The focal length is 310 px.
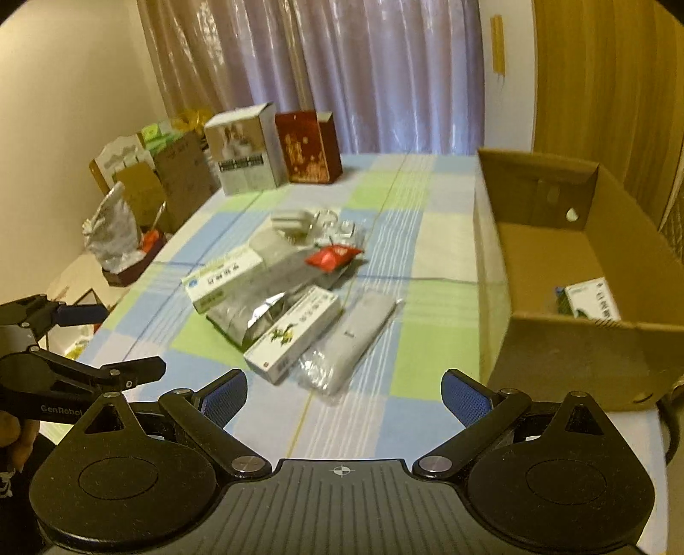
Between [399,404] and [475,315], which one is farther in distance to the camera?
[475,315]

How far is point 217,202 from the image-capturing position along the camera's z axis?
2.203ft

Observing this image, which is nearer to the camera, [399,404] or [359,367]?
[399,404]

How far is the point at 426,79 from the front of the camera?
1180mm

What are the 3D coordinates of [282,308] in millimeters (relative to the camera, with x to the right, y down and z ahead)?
(-67, 14, 365)

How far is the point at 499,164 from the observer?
393mm

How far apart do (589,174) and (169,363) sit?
645mm

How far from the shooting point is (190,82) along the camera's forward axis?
1403mm

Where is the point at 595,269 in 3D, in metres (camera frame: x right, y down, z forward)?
(0.370, -0.039, 0.356)

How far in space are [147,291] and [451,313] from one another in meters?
0.477

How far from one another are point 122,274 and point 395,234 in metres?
0.985

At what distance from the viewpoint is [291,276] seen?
0.389m

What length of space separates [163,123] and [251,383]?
1.448 m

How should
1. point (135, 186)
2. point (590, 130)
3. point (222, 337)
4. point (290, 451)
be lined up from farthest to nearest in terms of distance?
1. point (135, 186)
2. point (590, 130)
3. point (222, 337)
4. point (290, 451)

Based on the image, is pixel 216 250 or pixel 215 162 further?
pixel 215 162

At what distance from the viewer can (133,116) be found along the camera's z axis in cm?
138.8

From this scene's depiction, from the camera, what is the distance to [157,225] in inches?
44.69

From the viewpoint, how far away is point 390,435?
0.263m

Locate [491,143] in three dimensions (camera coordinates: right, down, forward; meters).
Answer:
(0.625, -0.636, 1.116)

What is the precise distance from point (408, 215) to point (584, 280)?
11.73 inches

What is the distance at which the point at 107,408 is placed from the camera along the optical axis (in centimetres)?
6.7

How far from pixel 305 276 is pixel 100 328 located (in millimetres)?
374

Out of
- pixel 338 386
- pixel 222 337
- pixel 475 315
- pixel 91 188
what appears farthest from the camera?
pixel 91 188
